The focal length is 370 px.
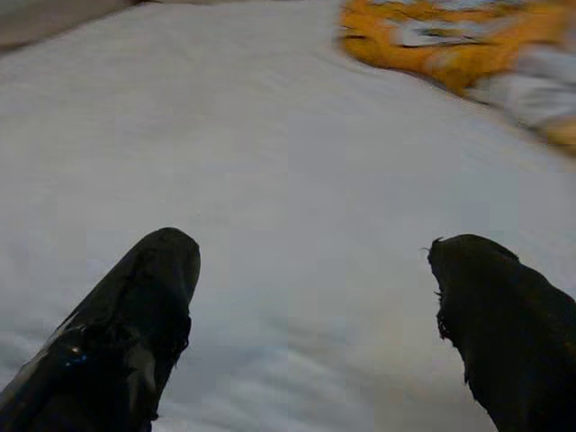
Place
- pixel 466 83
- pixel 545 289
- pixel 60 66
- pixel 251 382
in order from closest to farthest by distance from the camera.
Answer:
pixel 545 289, pixel 251 382, pixel 466 83, pixel 60 66

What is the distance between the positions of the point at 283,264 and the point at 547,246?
0.711 ft

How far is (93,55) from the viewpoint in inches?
33.14

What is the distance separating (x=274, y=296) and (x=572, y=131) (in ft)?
1.170

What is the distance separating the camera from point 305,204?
364 millimetres

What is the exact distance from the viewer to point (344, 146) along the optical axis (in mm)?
439

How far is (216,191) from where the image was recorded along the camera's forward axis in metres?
0.395

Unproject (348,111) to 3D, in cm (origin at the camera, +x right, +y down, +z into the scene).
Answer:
(8.6, -14.4, 51.0)

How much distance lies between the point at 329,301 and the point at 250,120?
31.6 cm

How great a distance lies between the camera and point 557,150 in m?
0.390

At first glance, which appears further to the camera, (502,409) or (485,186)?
(485,186)

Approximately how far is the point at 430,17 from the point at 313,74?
367 mm

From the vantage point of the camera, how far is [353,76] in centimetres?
60.3

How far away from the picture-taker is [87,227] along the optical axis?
1.215 ft

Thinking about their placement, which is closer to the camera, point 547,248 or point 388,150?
point 547,248

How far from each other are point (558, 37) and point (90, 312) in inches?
23.27

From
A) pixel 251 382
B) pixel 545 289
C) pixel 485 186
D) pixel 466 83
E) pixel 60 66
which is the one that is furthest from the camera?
pixel 60 66

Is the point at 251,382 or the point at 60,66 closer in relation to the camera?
the point at 251,382

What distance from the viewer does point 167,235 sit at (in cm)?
9.4

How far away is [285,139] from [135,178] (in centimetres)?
18.7

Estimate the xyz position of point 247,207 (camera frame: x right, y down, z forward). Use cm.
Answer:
(-3.9, -0.7, 36.9)

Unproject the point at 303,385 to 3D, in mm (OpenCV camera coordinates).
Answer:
(12, 125, 269)

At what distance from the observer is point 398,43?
0.606 m
